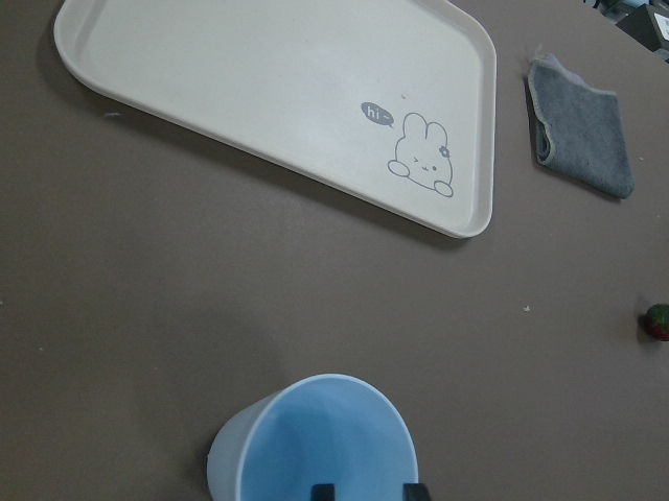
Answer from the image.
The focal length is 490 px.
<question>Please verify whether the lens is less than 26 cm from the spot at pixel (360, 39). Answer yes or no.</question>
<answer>no</answer>
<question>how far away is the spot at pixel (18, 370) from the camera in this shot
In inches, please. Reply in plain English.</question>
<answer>The spot at pixel (18, 370) sits 8 in from the camera.</answer>
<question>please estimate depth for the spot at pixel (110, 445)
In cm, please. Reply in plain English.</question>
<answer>Measured from the camera, the spot at pixel (110, 445) is 22 cm away.</answer>
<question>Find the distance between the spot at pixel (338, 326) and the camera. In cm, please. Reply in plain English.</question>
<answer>Seen from the camera, the spot at pixel (338, 326) lies at a depth of 30 cm.</answer>
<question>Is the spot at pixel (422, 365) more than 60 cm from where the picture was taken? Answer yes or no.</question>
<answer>no</answer>
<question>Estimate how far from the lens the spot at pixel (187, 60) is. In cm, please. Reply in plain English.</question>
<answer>The spot at pixel (187, 60) appears at a camera distance of 30 cm.</answer>
